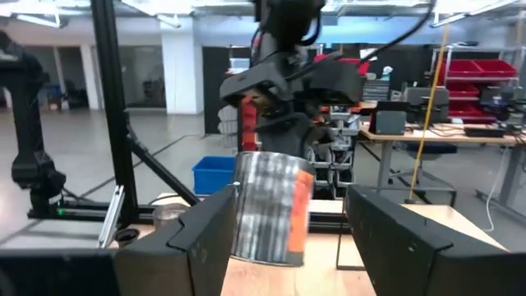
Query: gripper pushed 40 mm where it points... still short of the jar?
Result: yes
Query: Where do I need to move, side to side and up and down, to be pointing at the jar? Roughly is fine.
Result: left by 5 mm and down by 60 mm
